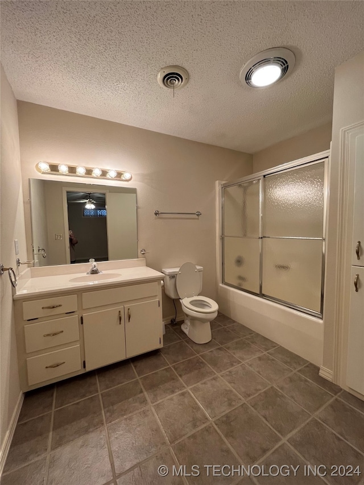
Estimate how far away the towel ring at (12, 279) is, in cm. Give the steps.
Edges: (9, 267), (15, 287)
True size ≈ 14.1 cm
Size in pixels = sqrt((15 - 9)^2 + (287 - 267)^2) = 21 px
Focal length ≈ 190 px
Distance = focal length * true size / size in pixels = 190 * 14.1 / 21 = 127.6 cm
